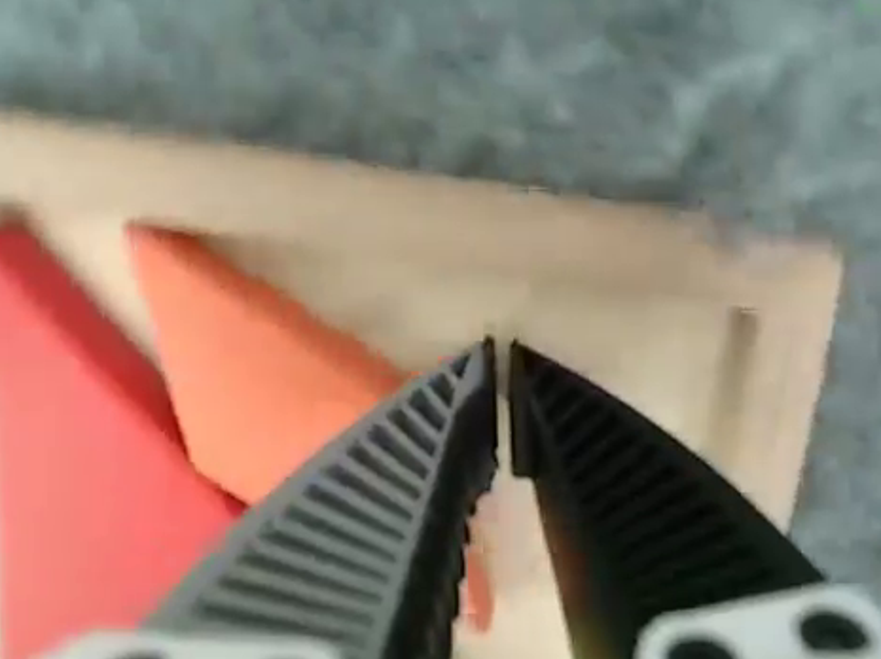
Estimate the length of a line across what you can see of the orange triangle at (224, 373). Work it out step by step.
True size ~ 2.4 cm
Edges: (183, 438), (277, 291)
Apparent size = sqrt((277 - 183)**2 + (438 - 291)**2) = 174 px
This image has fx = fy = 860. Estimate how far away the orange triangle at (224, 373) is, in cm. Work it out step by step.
Depth = focal length * true size / apparent size = 860 * 2.4 / 174 = 11.9 cm
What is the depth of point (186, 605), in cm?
7.9
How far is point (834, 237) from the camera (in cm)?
10.2
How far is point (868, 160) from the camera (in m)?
0.10
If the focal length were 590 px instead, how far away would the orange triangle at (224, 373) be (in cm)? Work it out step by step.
Depth = focal length * true size / apparent size = 590 * 2.4 / 174 = 8.1 cm
